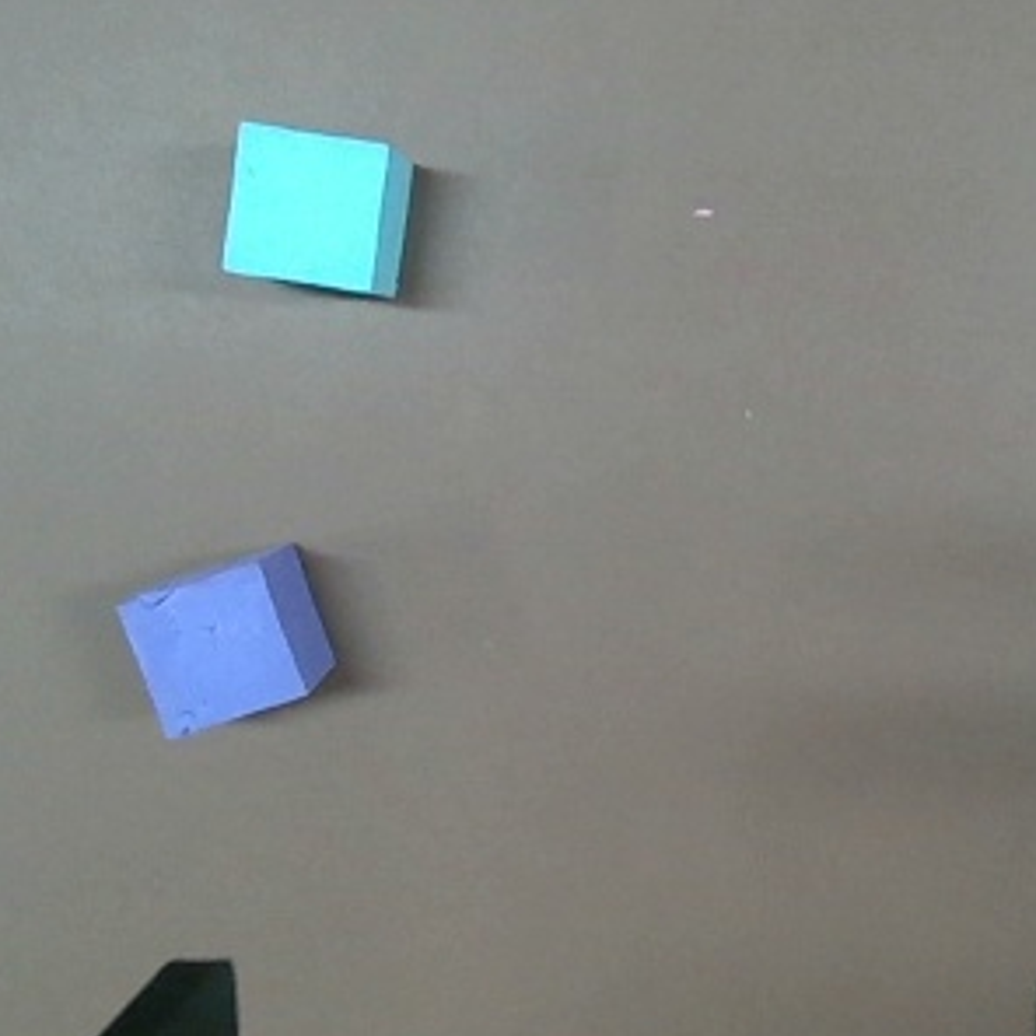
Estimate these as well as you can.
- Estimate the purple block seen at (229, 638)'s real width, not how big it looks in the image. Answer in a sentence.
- The width of the purple block seen at (229, 638) is 2.9 inches.
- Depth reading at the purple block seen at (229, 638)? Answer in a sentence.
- The purple block seen at (229, 638) sits 21.9 inches from the camera.
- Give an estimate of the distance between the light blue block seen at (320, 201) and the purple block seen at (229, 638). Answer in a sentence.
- The distance from the light blue block seen at (320, 201) to the purple block seen at (229, 638) is 7.1 inches.
